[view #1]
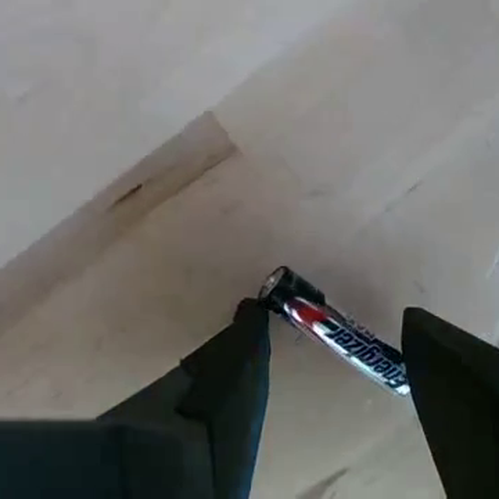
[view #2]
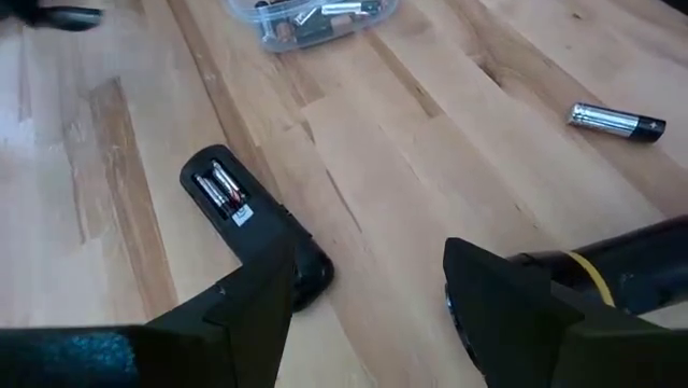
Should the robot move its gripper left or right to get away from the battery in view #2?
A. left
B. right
A

